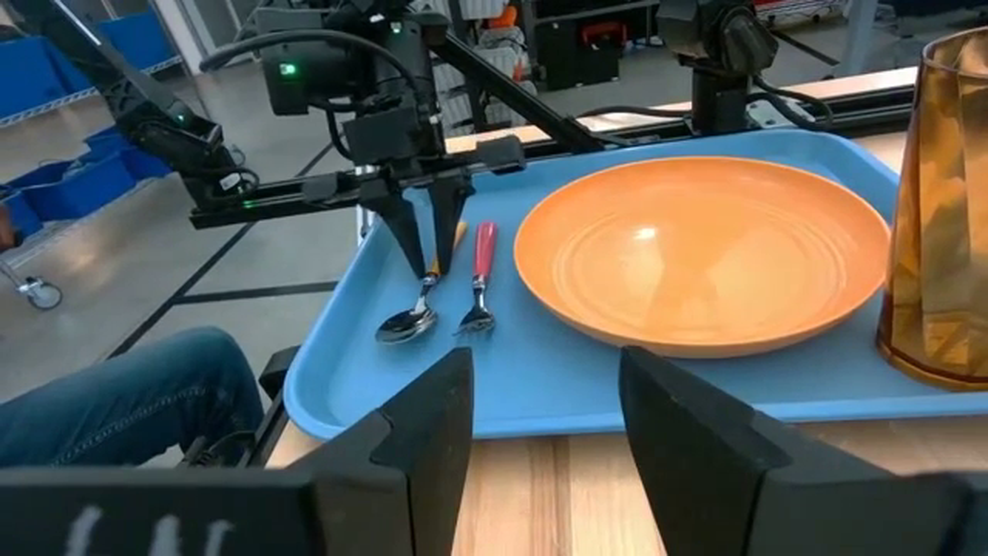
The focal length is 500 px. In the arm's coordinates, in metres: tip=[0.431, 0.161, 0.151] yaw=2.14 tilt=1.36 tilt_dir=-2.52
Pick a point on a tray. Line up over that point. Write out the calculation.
Tray: at (533, 380)
Where the gripper would land: below the picture
Error right in the picture ≈ -0.023 m
Error up in the picture ≈ 0.142 m
Picture right, in the arm's axes = (cos(yaw), sin(yaw)) = (cos(2.14), sin(2.14)) = (-0.539, 0.842)
Picture up, in the arm's axes = (-sin(yaw), cos(yaw)) = (-0.842, -0.539)
Move = error right · picture right + error up · picture up = -0.023 · (-0.539, 0.842) + 0.142 · (-0.842, -0.539) = (-0.107, -0.096) m
Goal = tip + move = (0.431, 0.161) + (-0.107, -0.096) = (0.324, 0.065) m
Length of the move = √((-0.107)² + (-0.096)²) = 0.144 m
Lined up already (within 0.02 m)? 0.144 ≥ 0.02, so no
